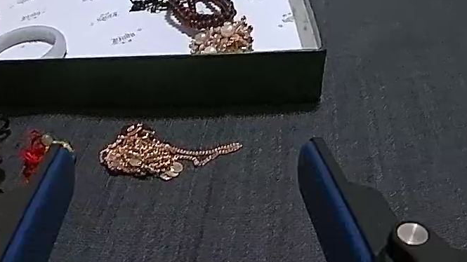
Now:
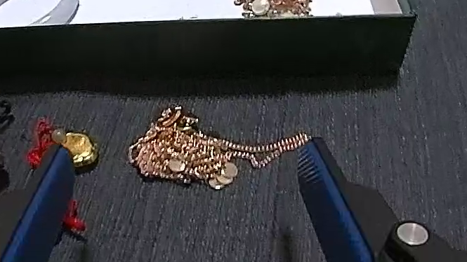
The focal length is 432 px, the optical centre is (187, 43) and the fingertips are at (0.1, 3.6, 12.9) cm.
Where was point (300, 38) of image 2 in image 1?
[237, 73]
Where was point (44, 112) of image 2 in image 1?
[34, 128]
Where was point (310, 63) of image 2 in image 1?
[246, 92]
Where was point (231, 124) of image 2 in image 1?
[180, 136]
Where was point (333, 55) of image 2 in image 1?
[264, 87]
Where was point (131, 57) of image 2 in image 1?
[105, 86]
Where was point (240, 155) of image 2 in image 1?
[185, 157]
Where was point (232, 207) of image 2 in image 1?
[176, 193]
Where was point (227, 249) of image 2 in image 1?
[169, 221]
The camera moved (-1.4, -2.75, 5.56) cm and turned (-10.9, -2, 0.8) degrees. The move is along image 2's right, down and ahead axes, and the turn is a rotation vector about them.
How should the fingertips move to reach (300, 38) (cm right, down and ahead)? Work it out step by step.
Match in image 1: (237, 73)
Lens distortion: too large to triangulate
Depth by eye ~ 17.5 cm
Right of the camera = (x - centre x) * depth / focal length = (300 - 187) * 17.5 / 432 = 4.6 cm
Down from the camera = (y - centre y) * depth / focal length = (38 - 43) * 17.5 / 432 = -0.2 cm
From the fingertips = (right, down, depth) - fingertips = (4.6, -0.2, 17.5) - (0.1, 3.6, 12.9) = (4.5, -3.8, 4.6) cm
Between the fingers? no
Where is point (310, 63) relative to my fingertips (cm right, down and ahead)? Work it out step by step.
Match in image 1: (246, 92)
Lens distortion: small
Corrected for the turn = (246, 92) rotated by (10.9, 2, -0.8) degrees = (261, 9)
Parallax in y = 9 - 63 = -54 px
Pixels from centre = 9 - 43 = -34 px
Depth = (focal length * move down - pixels from centre * move ahead) / parallax = (432 * (-2.75) - (-34) * 5.56) / (-54) = (-1188 - (-189.04)) / (-54) = -998.96 / (-54) = 18.5 cm
Right of the camera ~ 5.5 cm
Down from the camera ~ 0.9 cm
From the fingertips = (right, down, depth) - fingertips = (5.5, 0.9, 18.5) - (0.1, 3.6, 12.9) = (5.4, -2.7, 5.6) cm
Between the fingers? no
